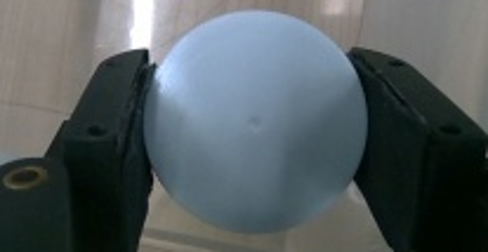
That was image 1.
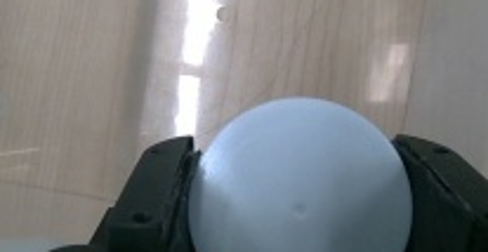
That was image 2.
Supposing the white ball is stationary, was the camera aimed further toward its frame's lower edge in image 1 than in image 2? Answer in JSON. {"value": "yes"}
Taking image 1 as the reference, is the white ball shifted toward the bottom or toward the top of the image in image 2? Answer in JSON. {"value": "toward the bottom"}
